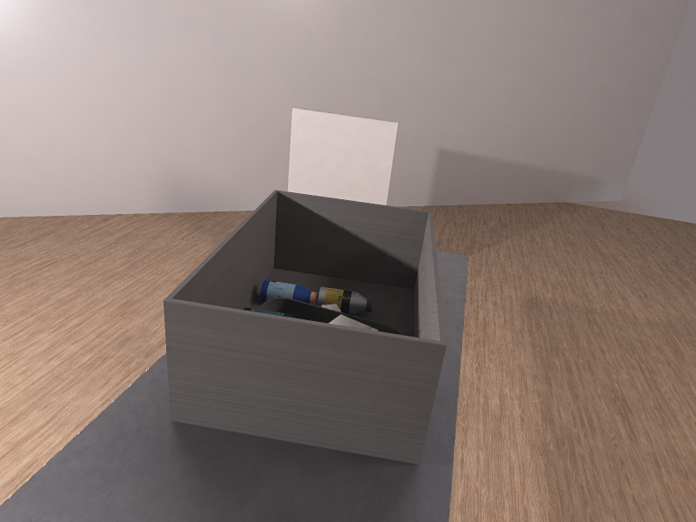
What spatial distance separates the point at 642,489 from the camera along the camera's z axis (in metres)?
1.621

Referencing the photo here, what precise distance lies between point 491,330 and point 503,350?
0.177 metres

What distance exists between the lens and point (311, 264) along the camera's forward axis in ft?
4.230

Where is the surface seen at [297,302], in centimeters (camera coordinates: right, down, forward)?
(-10.7, 8.9, 103.2)

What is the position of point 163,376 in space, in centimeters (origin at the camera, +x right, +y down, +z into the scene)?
(-33.2, 20.7, 86.6)

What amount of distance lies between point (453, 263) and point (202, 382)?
94.3 centimetres

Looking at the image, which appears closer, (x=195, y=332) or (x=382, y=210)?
(x=195, y=332)

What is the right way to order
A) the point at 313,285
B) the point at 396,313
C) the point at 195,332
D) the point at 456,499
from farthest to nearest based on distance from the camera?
the point at 456,499 > the point at 313,285 > the point at 396,313 > the point at 195,332

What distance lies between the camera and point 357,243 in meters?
1.248

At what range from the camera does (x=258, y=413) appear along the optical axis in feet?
2.434

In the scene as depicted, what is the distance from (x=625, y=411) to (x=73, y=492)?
2.049 metres

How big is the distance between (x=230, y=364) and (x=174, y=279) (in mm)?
2049

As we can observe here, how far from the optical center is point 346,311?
111.4cm

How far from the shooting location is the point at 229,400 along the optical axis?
29.09 inches

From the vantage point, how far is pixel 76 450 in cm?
69.9

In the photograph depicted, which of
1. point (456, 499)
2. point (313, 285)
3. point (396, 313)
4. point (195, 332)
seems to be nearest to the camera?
point (195, 332)

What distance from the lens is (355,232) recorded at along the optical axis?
4.058 ft

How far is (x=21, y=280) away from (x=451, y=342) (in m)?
2.323

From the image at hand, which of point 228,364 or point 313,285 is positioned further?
point 313,285

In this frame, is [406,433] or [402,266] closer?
[406,433]

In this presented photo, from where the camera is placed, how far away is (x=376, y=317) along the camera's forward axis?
112.9 cm

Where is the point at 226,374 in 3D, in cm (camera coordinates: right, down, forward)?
(-18.1, 17.0, 71.9)

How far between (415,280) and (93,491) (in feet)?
2.797
